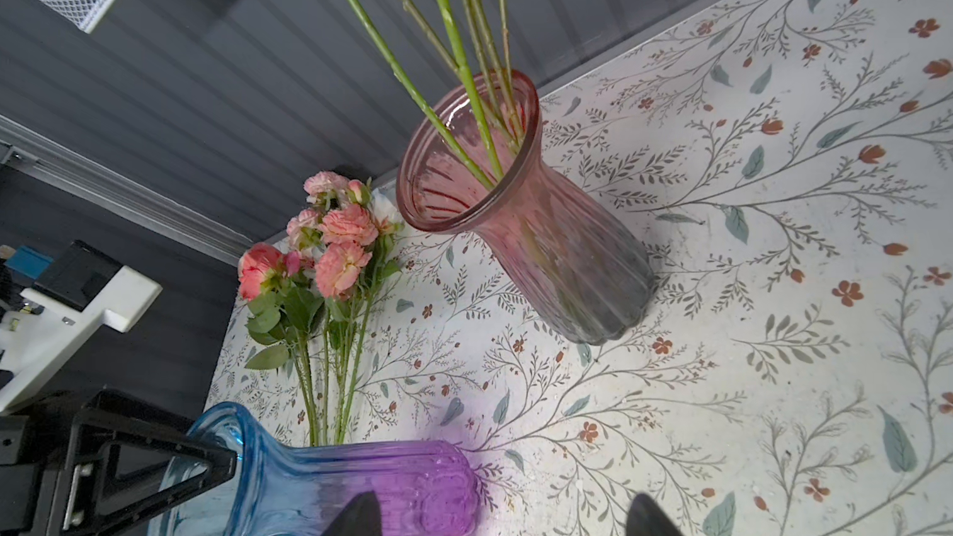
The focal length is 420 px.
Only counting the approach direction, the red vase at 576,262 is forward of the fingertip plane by 199 mm.
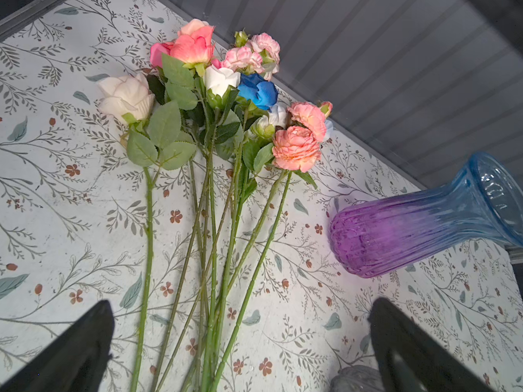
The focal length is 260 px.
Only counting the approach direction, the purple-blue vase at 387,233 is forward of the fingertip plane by 209 mm.
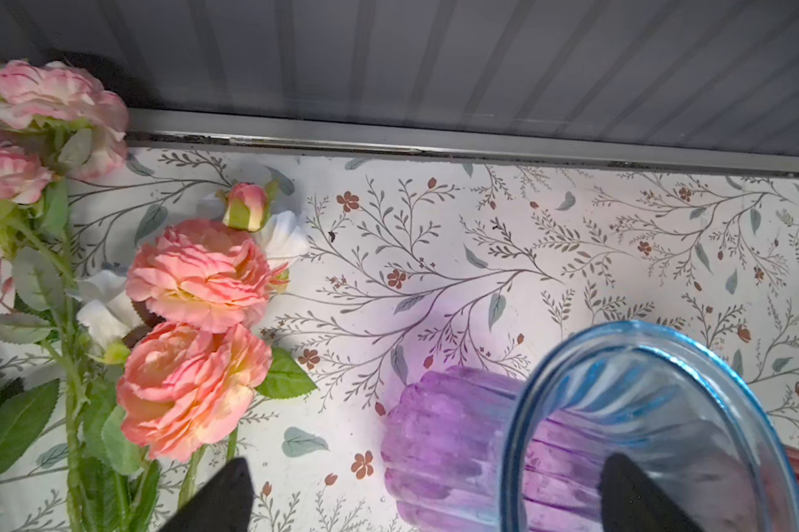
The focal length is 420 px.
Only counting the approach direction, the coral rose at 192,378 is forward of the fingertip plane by 105 mm.
